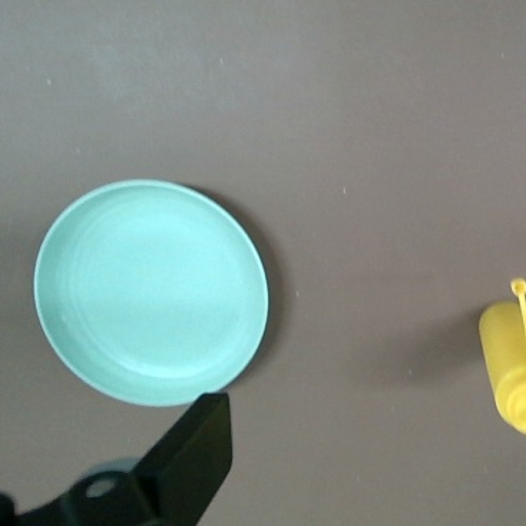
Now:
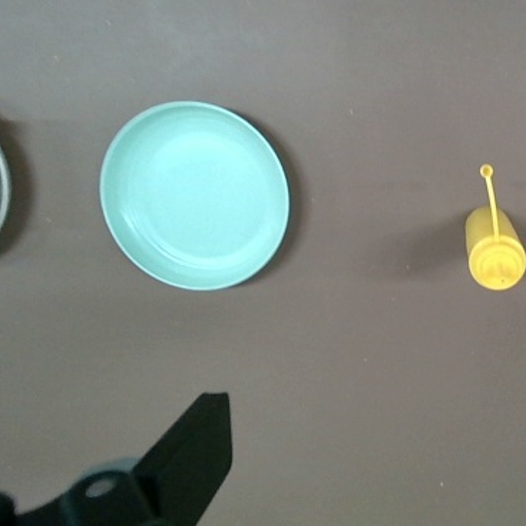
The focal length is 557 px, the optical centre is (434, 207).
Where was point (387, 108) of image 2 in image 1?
[387, 186]
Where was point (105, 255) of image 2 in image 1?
[41, 359]
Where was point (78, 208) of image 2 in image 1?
[7, 303]
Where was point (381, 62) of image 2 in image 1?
[381, 133]
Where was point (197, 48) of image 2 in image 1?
[157, 113]
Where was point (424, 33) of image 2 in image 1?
[433, 100]
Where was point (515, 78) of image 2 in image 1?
out of view
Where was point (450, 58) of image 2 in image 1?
[463, 128]
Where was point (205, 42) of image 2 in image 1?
[168, 107]
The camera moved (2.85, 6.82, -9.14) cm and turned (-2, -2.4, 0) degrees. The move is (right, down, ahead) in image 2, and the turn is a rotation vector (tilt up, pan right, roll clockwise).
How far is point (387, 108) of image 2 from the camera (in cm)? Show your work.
In image 1: (387, 186)
Lens distortion: small
Corrected for the turn = (387, 186) rotated by (2, 2.4, 0) degrees = (410, 167)
Parallax in y = 167 - 108 = 59 px
Pixels from centre = 167 - 207 = -40 px
Depth = (focal length · move down - pixels from centre · move ahead) / parallax = (557 · 6.82 - (-40) · (-9.14)) / 59 = (3798.74 - 365.6) / 59 = 3433.14 / 59 = 58.2 cm
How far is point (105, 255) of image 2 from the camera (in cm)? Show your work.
In image 1: (41, 359)
Lens distortion: too large to triangulate
Depth by eye ≈ 61.6 cm
